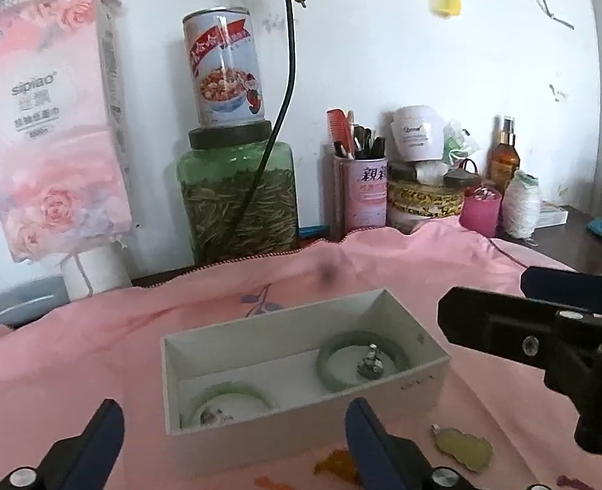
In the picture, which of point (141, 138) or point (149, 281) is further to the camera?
point (149, 281)

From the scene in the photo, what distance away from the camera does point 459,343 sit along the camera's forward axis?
107 millimetres

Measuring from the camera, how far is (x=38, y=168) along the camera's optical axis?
0.26 meters

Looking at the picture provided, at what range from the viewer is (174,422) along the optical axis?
18.6cm

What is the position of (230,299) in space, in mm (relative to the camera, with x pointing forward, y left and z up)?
(346, 68, -53)

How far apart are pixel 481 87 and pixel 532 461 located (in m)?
0.53

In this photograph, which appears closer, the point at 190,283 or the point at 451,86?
the point at 190,283

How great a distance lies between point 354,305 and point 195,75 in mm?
253

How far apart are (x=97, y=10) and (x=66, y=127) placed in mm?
116

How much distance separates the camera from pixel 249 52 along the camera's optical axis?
0.31 metres

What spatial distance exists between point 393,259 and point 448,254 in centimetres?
7.4

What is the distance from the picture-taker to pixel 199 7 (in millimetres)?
343

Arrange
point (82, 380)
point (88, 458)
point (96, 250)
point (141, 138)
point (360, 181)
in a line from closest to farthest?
point (88, 458) → point (82, 380) → point (96, 250) → point (141, 138) → point (360, 181)

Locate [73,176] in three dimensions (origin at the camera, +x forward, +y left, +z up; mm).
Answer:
(273, 195, 69)

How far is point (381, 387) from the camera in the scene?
206mm

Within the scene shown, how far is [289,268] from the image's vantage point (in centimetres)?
37.5

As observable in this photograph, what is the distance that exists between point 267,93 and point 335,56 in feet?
0.34

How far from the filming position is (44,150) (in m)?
0.26

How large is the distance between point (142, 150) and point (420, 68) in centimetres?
38.7

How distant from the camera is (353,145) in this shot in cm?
42.5

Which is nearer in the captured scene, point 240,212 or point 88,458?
point 88,458

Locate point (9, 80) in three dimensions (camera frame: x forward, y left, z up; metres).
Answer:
(0.225, 0.244, 0.165)

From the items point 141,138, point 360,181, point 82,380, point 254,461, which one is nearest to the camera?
point 254,461
